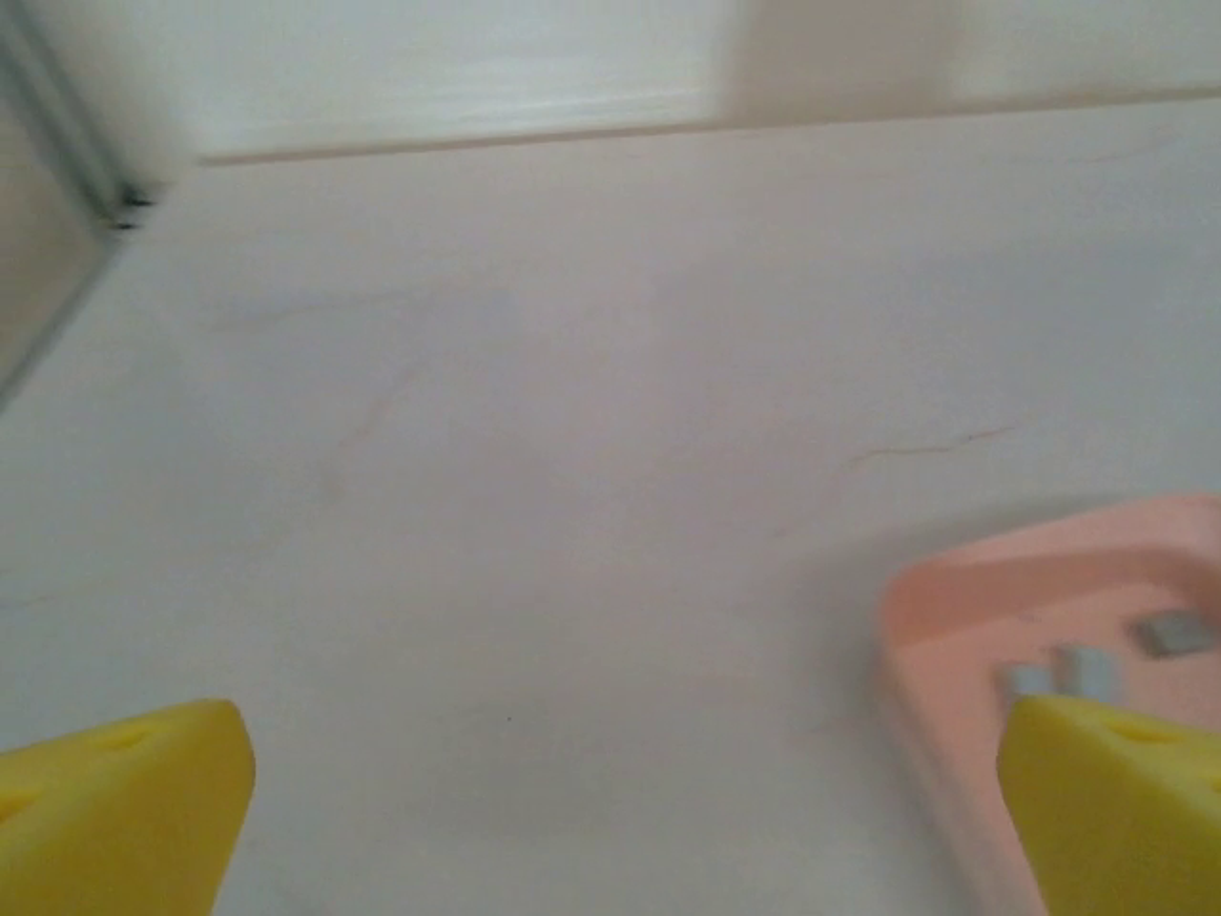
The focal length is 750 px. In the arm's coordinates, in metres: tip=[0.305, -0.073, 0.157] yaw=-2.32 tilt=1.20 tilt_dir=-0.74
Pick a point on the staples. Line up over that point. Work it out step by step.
Staples: pixel (1088, 665)
Spot straight below the gripper: below the picture
Gap right in the picture: about 0.143 m
Gap up in the picture: about 0.073 m
Picture right, in the arm's axes = (cos(yaw), sin(yaw)) = (cos(-2.32), sin(-2.32)) = (-0.681, -0.732)
Picture up, in the arm's axes = (-sin(yaw), cos(yaw)) = (0.732, -0.681)
Move = gap right * picture right + gap up * picture up = 0.143 * (-0.681, -0.732) + 0.073 * (0.732, -0.681) = (-0.044, -0.154) m
Target = tip + move = (0.305, -0.073) + (-0.044, -0.154) = (0.261, -0.227) m
Length of the move = sqrt((-0.044)^2 + (-0.154)^2) = 0.160 m
Lined up before the move (within 0.02 m)? 0.160 >= 0.02, so no
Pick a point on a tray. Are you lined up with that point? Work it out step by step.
Tray: pixel (993, 594)
Spot straight below the gripper: below the picture
Gap right in the picture: about 0.118 m
Gap up in the picture: about 0.095 m
Picture right, in the arm's axes = (cos(yaw), sin(yaw)) = (cos(-2.32), sin(-2.32)) = (-0.681, -0.732)
Picture up, in the arm's axes = (-sin(yaw), cos(yaw)) = (0.732, -0.681)
Move = gap right * picture right + gap up * picture up = 0.118 * (-0.681, -0.732) + 0.095 * (0.732, -0.681) = (-0.011, -0.151) m
Target = tip + move = (0.305, -0.073) + (-0.011, -0.151) = (0.294, -0.224) m
Length of the move = sqrt((-0.011)^2 + (-0.151)^2) = 0.151 m
Lined up (within 0.02 m)? 0.151 >= 0.02, so no
